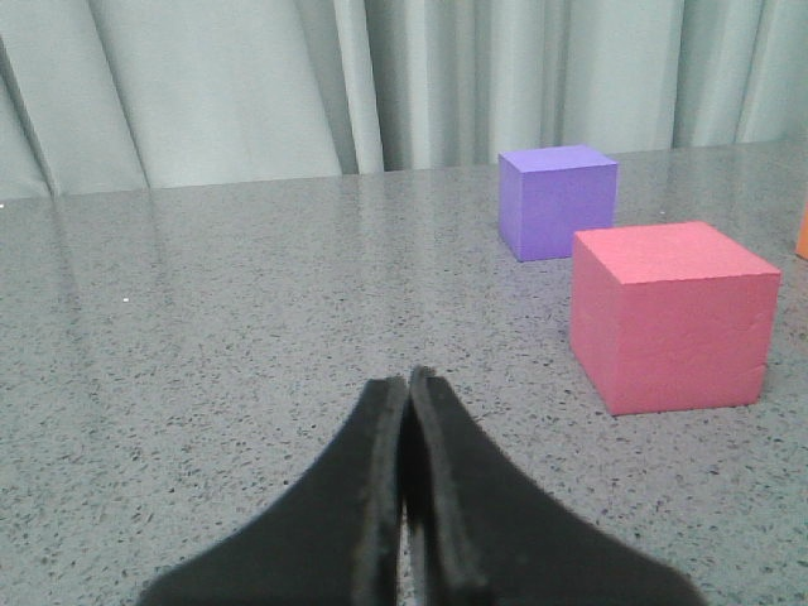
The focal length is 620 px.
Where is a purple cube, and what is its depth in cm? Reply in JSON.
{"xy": [557, 190], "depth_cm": 38.5}
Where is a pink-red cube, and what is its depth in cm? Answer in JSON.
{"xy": [674, 303], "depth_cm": 23.2}
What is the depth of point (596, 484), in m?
0.22
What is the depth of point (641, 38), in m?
0.62
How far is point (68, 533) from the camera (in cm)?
21.1
